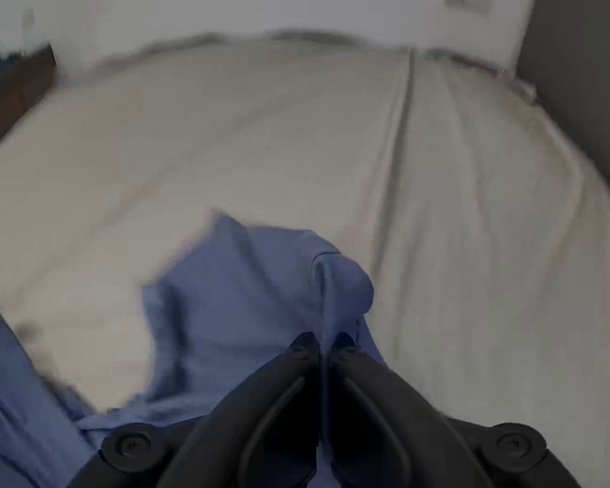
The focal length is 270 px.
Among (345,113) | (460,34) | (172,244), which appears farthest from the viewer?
(460,34)

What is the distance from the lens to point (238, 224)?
0.932 feet

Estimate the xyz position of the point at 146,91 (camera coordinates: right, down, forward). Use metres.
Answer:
(-0.451, -0.411, 0.587)

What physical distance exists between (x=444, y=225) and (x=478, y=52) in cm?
93.1

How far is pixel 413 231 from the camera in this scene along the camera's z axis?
0.911ft

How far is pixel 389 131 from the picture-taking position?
1.295 feet

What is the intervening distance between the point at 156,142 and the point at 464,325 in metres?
0.523

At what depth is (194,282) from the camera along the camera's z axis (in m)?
0.240

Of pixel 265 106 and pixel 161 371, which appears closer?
pixel 161 371

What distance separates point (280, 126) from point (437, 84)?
1.470ft

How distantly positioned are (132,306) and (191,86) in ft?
1.879

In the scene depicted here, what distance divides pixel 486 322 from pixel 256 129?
1.362 feet

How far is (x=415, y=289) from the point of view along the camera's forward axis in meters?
0.239

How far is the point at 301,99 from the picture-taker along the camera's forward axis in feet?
1.541

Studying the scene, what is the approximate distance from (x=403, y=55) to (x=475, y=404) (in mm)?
956

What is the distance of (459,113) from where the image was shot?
44.6 centimetres

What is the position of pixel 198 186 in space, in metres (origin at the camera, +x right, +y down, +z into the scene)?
(-0.142, -0.073, 0.332)

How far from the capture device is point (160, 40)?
32.40 inches

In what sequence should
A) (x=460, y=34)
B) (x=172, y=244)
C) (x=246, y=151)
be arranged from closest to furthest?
(x=172, y=244) → (x=246, y=151) → (x=460, y=34)

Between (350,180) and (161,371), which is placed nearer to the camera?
(161,371)

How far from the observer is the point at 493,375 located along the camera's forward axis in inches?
7.21

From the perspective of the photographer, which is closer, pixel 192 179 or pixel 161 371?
pixel 161 371

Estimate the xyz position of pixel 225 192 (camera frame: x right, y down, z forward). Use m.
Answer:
(-0.099, -0.063, 0.323)
